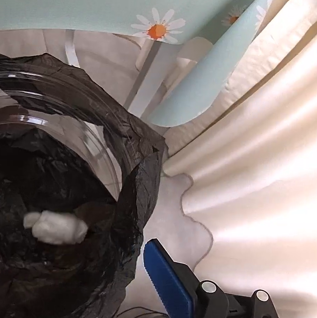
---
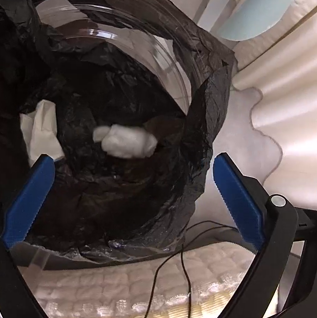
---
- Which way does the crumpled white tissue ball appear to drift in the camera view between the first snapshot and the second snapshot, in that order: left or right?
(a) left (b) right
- b
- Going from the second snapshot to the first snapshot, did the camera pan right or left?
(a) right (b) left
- a
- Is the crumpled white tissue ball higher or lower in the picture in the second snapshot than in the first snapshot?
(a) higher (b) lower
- a
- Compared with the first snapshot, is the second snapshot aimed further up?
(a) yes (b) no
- b
